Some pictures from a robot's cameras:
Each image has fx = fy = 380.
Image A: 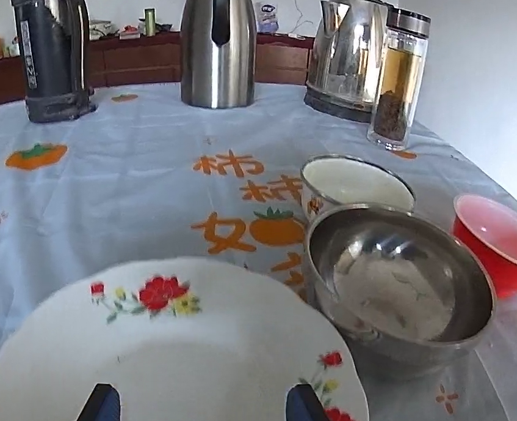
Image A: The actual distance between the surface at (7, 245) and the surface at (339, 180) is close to 0.32 m.
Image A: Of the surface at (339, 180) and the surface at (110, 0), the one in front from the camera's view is the surface at (339, 180).
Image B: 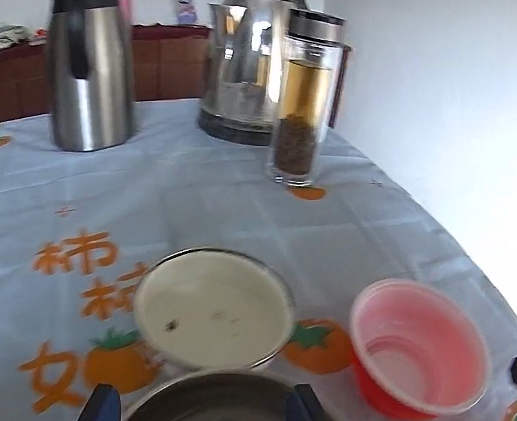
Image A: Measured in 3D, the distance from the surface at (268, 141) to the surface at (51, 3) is 0.41 m.
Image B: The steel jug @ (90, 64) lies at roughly 0.41 m from the camera.
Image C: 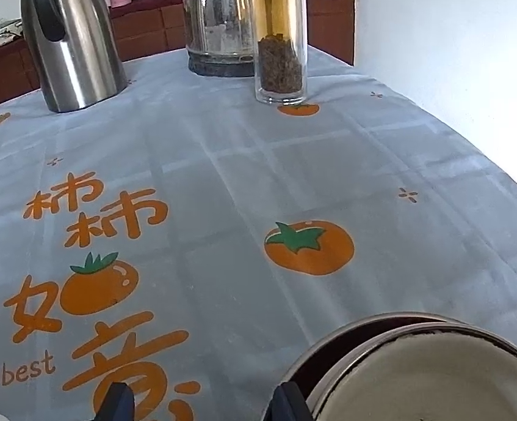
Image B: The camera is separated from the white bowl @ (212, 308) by 0.29 m.
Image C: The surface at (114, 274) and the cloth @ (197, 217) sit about 0.08 m from each other.
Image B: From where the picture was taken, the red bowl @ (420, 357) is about 0.27 m away.
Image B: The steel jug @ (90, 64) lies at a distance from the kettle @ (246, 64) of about 0.22 m.
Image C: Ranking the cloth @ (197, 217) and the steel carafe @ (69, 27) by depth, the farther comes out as the steel carafe.
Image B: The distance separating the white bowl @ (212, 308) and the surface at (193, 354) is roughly 0.05 m.
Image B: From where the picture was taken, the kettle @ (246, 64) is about 0.53 m away.
